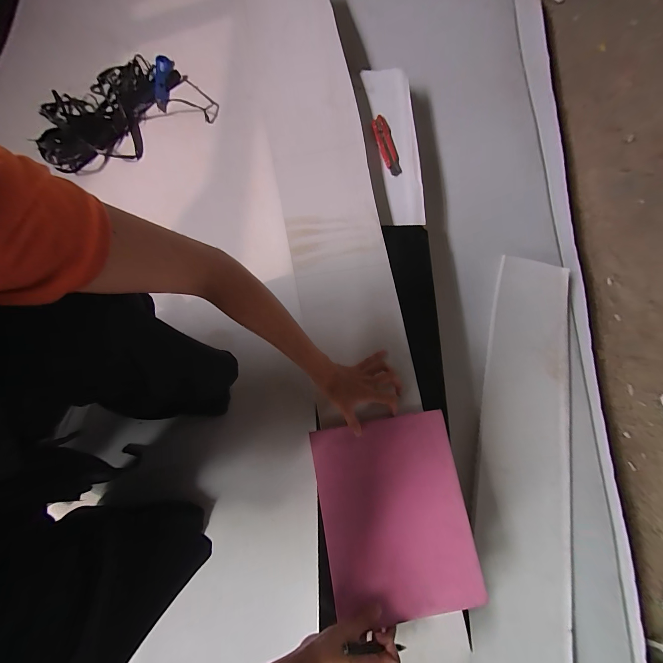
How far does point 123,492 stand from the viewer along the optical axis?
1.644 ft

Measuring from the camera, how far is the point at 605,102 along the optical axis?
82.5 cm

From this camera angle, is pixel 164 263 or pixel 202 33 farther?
pixel 202 33

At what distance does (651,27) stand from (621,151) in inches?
19.74

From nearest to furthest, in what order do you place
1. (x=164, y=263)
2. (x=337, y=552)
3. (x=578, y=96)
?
1. (x=164, y=263)
2. (x=337, y=552)
3. (x=578, y=96)

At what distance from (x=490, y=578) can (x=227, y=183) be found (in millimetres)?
922

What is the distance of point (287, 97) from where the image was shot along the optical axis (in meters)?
0.65

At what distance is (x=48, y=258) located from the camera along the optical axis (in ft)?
0.54

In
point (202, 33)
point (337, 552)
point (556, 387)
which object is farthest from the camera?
point (202, 33)

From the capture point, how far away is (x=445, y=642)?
39.5cm

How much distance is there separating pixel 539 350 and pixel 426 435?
31.7 centimetres

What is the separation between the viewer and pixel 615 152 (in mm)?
783

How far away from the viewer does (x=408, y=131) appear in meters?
0.61

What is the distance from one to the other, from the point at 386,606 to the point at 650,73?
1497 mm

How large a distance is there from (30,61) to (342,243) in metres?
0.98

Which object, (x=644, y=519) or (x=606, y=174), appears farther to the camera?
(x=606, y=174)

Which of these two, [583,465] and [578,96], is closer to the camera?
[583,465]

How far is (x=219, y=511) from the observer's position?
50.3 centimetres

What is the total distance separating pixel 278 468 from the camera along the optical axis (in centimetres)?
52.3

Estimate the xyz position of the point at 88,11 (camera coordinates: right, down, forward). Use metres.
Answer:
(-0.656, -0.864, 0.765)

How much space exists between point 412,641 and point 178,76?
119.4 cm

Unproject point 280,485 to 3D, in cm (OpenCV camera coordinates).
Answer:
(-9.3, 28.0, 51.4)

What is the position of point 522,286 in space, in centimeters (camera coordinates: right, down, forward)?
(40.2, -9.4, 59.6)
